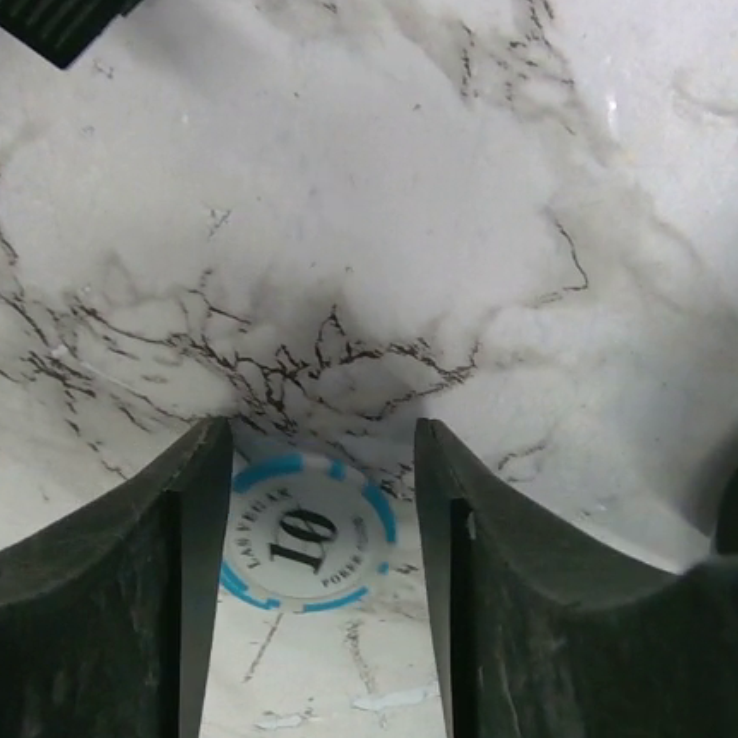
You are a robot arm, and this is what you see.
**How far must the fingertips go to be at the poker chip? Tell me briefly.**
About 2.6 centimetres.

